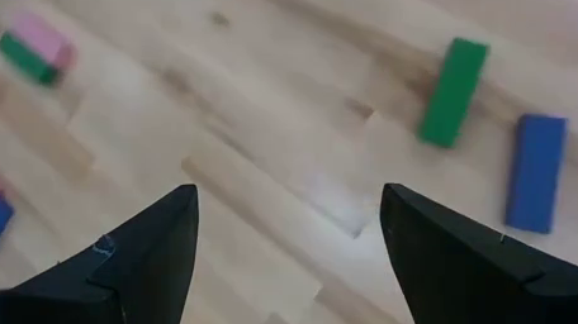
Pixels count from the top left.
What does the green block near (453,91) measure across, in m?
0.024 m

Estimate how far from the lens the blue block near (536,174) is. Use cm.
25.9 cm

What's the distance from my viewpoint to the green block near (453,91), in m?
0.279 m

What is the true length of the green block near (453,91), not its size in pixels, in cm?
7.4 cm

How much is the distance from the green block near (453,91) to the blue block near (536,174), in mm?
73 mm

